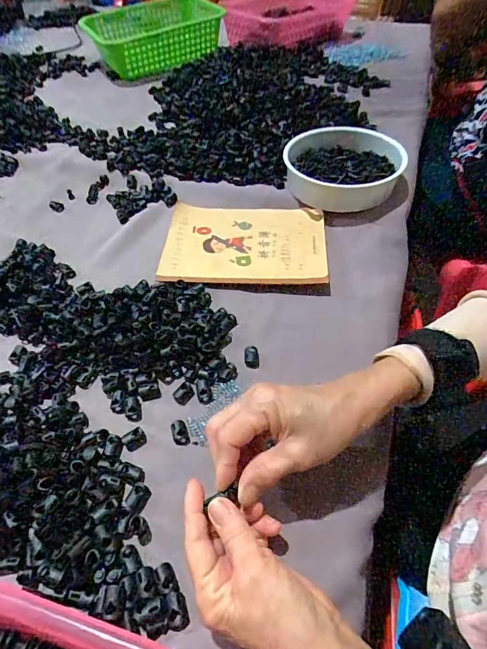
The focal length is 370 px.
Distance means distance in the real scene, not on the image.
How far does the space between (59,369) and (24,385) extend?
3.4 cm

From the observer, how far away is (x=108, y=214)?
1.844 feet

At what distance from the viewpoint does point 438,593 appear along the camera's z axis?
32.4cm

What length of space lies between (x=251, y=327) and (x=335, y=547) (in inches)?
8.99

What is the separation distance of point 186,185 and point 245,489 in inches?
18.59

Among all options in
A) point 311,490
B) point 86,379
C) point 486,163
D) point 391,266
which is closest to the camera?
point 311,490

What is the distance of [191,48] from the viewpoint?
85.9 centimetres

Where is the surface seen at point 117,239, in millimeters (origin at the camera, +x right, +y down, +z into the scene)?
(-180, -121, 529)

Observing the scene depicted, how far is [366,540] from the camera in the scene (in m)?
0.289

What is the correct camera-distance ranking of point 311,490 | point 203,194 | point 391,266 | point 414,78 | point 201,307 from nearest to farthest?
point 311,490, point 201,307, point 391,266, point 203,194, point 414,78

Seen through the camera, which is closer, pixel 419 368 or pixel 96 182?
pixel 419 368

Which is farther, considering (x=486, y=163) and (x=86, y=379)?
(x=486, y=163)

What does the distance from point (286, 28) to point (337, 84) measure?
236 millimetres

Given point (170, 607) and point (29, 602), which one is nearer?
point (29, 602)

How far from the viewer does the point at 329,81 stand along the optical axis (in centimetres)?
81.0

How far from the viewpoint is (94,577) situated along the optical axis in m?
0.260

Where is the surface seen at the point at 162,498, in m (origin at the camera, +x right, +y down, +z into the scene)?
(-0.068, 0.146, 0.306)

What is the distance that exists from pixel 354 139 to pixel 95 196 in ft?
1.340

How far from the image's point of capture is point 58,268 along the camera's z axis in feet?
1.567

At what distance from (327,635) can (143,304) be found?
33.3cm

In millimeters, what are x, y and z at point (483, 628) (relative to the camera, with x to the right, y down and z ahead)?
(167, 212, 258)

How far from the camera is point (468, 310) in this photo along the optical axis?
318 millimetres

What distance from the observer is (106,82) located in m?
0.840
